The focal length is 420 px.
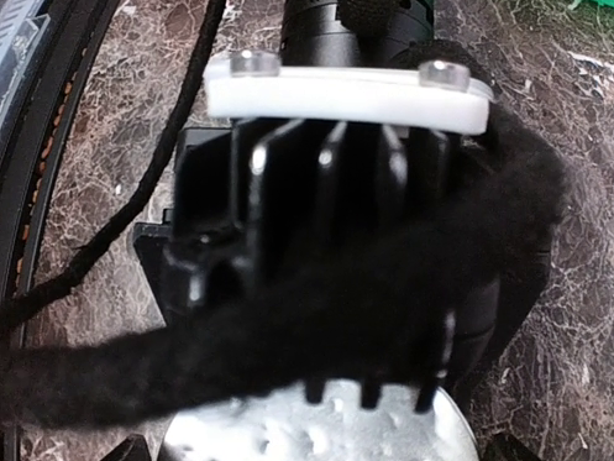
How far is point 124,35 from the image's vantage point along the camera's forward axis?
0.237 m

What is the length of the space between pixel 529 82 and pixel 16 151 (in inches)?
11.79

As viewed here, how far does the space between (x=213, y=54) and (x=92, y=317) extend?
0.153 meters

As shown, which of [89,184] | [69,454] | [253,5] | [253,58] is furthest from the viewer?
[253,5]

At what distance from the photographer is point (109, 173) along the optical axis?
0.647 ft

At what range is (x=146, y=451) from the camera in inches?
3.50

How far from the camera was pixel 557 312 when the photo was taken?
161 millimetres

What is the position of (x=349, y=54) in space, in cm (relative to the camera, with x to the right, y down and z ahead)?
(1.2, -5.1, 11.6)

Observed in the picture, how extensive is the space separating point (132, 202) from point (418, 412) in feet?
0.515

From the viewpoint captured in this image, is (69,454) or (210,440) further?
(69,454)

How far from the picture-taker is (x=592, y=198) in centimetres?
18.0

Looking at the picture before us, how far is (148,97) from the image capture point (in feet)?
0.703

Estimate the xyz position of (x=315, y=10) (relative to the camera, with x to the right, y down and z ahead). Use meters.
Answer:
(0.002, -0.070, 0.123)

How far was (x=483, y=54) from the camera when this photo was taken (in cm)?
21.5

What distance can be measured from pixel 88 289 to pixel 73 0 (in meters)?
0.235

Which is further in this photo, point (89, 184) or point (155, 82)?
point (155, 82)

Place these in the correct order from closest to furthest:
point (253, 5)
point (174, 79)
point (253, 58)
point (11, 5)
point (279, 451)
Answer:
point (253, 58), point (279, 451), point (174, 79), point (253, 5), point (11, 5)

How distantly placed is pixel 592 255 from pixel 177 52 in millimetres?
247

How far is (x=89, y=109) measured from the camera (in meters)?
0.215

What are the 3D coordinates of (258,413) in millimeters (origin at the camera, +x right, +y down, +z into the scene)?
(-12, 43, 94)

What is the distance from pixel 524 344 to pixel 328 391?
0.105 meters

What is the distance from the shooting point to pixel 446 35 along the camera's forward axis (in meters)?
0.222

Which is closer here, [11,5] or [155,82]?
[155,82]
